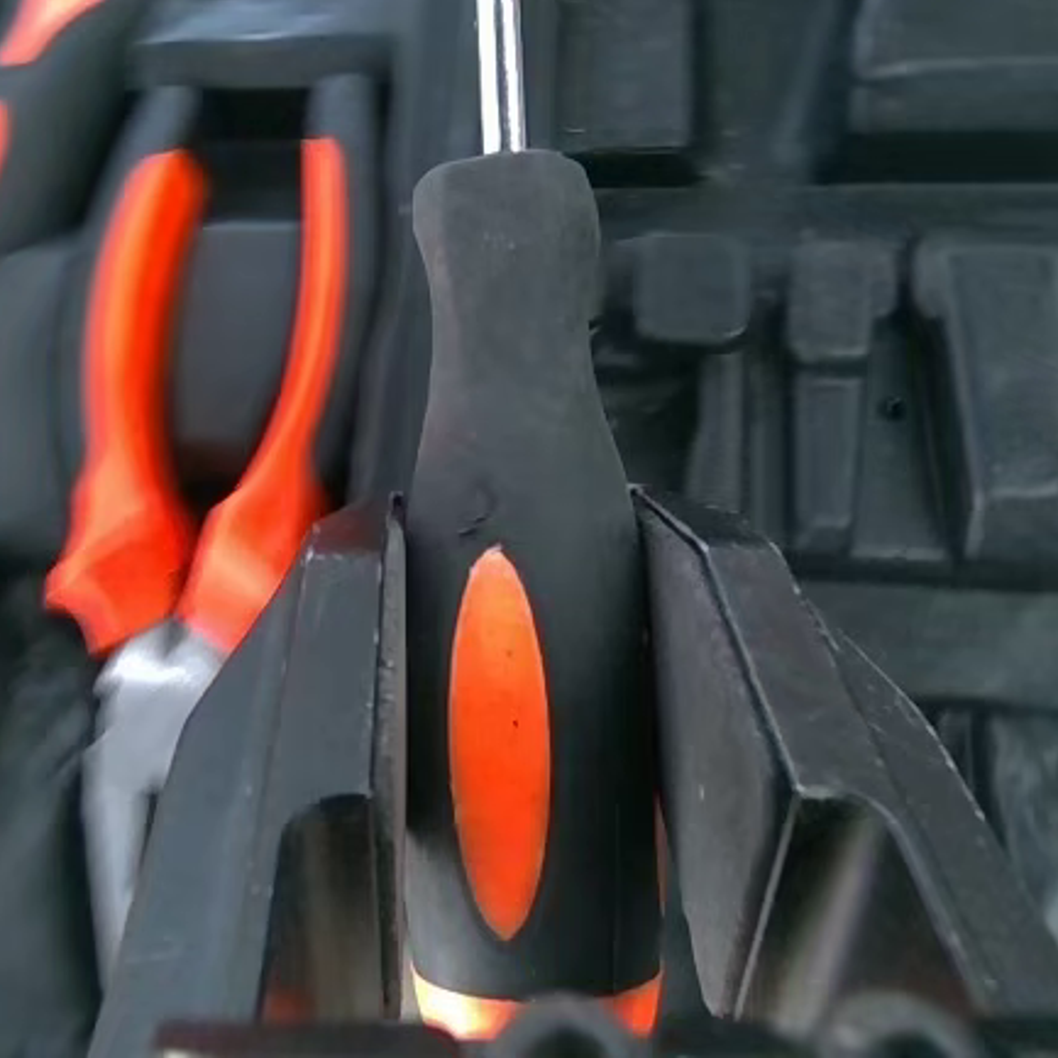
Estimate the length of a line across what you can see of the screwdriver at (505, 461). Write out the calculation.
Actual size ≈ 1.8 cm
Opposite edges: (419, 461), (621, 461)
Size in pixels = 621 - 419 = 202 px
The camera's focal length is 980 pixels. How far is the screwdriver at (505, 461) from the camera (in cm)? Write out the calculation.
Distance from the camera = focal length × actual size / size in pixels = 980 × 1.8 / 202 = 8.7 cm
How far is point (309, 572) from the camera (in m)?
0.076
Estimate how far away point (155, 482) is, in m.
0.142
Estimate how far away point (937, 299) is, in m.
0.139
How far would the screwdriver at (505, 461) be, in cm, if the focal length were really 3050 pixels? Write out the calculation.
Distance from the camera = focal length × actual size / size in pixels = 3050 × 1.8 / 202 = 27.2 cm
